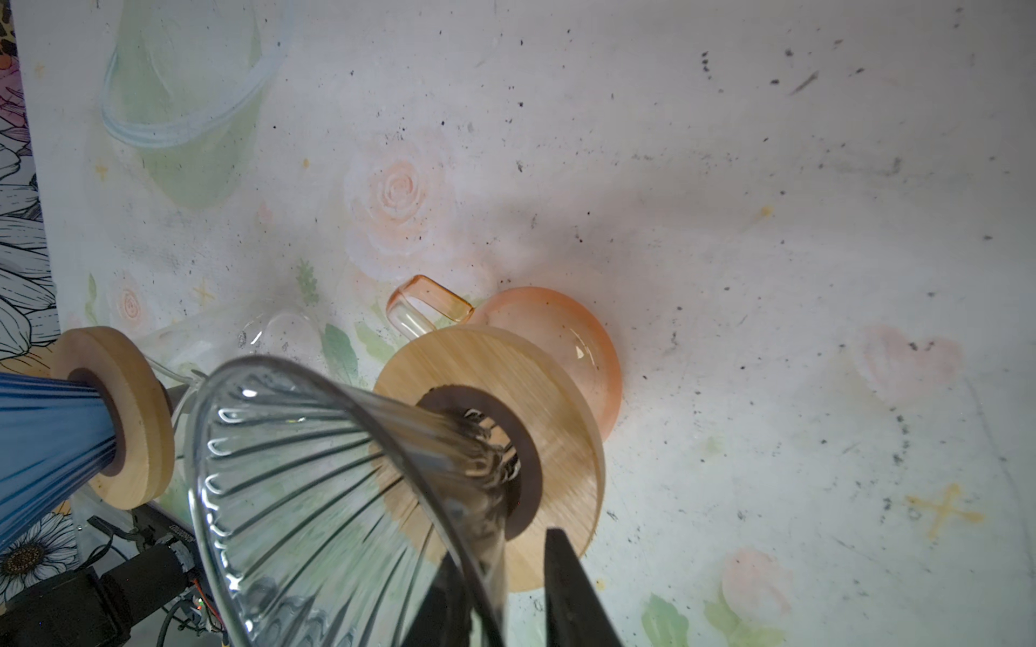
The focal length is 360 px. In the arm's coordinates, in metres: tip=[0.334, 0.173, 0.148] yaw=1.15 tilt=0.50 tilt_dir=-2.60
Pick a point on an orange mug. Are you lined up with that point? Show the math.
Orange mug: pixel (537, 313)
Spot straight below the gripper: (544, 480)
Offset right in the picture ≈ -0.037 m
Offset up in the picture ≈ 0.043 m
Picture right, in the arm's axes = (cos(yaw), sin(yaw)) = (cos(1.15), sin(1.15)) = (0.408, 0.913)
Picture up, in the arm's axes = (-sin(yaw), cos(yaw)) = (-0.913, 0.408)
Move = offset right · picture right + offset up · picture up = -0.037 · (0.408, 0.913) + 0.043 · (-0.913, 0.408) = (-0.054, -0.016) m
Target = tip + move = (0.334, 0.173) + (-0.054, -0.016) = (0.280, 0.157) m
Distance to move = √((-0.054)² + (-0.016)²) = 0.056 m
Lined up (within 0.02 m)? 0.056 ≥ 0.02, so no
